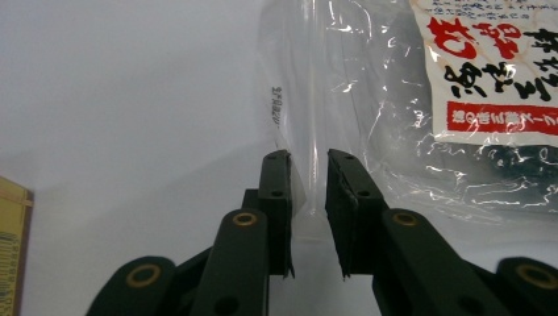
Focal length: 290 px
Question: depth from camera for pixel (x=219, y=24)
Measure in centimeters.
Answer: approximately 15.4 centimeters

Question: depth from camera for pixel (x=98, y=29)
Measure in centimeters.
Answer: approximately 14.2 centimeters

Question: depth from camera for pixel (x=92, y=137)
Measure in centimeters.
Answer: approximately 12.0 centimeters

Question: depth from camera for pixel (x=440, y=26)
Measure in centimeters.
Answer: approximately 14.9 centimeters

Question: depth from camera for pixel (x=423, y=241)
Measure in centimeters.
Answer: approximately 6.0 centimeters

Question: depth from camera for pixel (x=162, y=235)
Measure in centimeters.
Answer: approximately 10.9 centimeters

